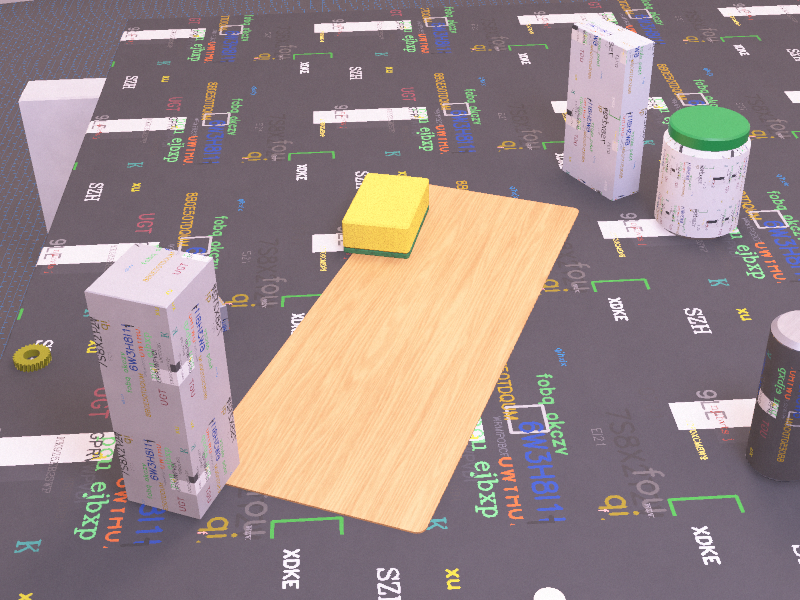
<question>What's the distance from my viewpoint to the box at (607,106)? Measure in mm. No need to be exact.</question>
<answer>approx. 1240 mm</answer>
<question>Which one is more in the foreground, the surface at (443,74) or the sponge at (386,216)?</question>
<answer>the sponge at (386,216)</answer>
<question>is the jar at (702,172) further away than 500 mm from cam
Yes or no?</question>
<answer>yes</answer>
<question>Of the surface at (201,346) and the surface at (390,203), which has the smaller depth?</question>
<answer>the surface at (201,346)</answer>
<question>What is the distance between the camera and the surface at (218,413)? Measure in mm. No need to be exact.</question>
<answer>approx. 884 mm</answer>
<question>What depth would a depth sensor at the camera report for the surface at (670,202)? Measure in mm. No need to be exact.</question>
<answer>approx. 1204 mm</answer>
<question>The surface at (218,342): more than 400 mm from the lens or not? Yes or no?</question>
<answer>yes</answer>
